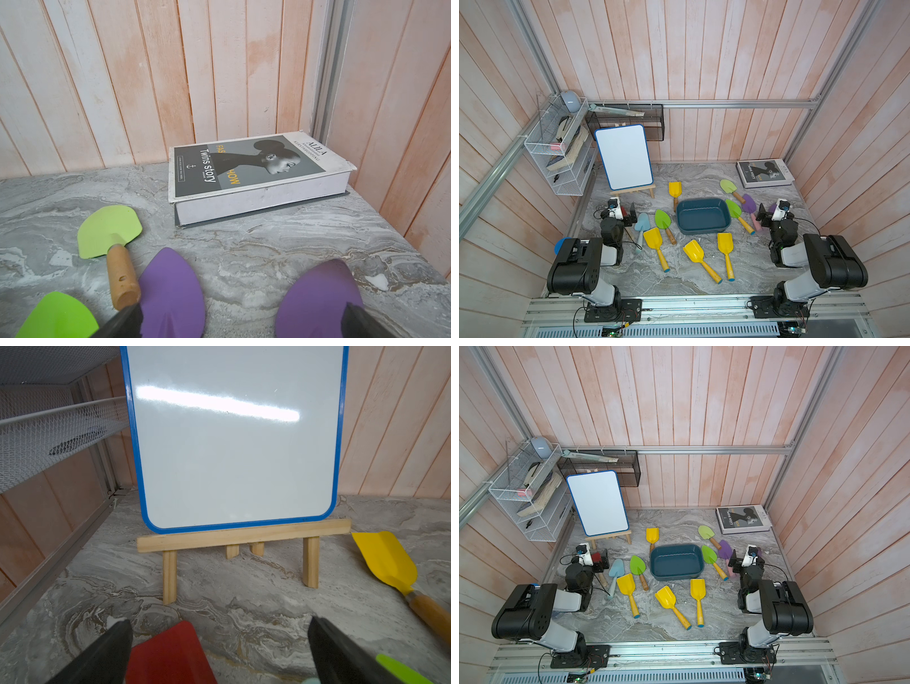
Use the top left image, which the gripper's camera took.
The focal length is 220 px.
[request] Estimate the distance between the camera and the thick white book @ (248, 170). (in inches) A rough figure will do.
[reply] about 13 inches
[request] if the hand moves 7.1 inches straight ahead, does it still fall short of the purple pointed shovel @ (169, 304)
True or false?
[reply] false
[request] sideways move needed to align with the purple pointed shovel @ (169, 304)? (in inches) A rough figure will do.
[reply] 3 inches left
